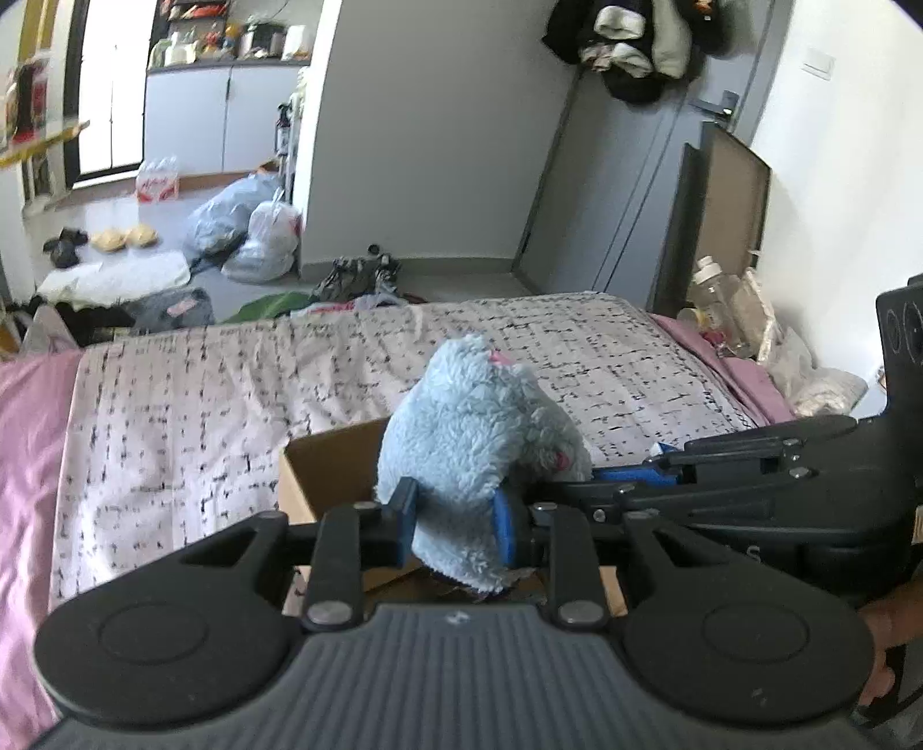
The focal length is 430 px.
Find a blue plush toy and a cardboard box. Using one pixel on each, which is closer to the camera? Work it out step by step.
Blue plush toy: at (479, 415), depth ≈ 14.6 cm
Cardboard box: at (325, 469), depth ≈ 29.0 cm
Comparison: 14.6 < 29.0
Closer to the camera: blue plush toy
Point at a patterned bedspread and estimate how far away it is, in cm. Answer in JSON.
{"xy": [180, 423], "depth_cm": 36.4}
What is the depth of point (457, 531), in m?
0.143
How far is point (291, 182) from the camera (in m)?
1.425
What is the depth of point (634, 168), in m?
1.222
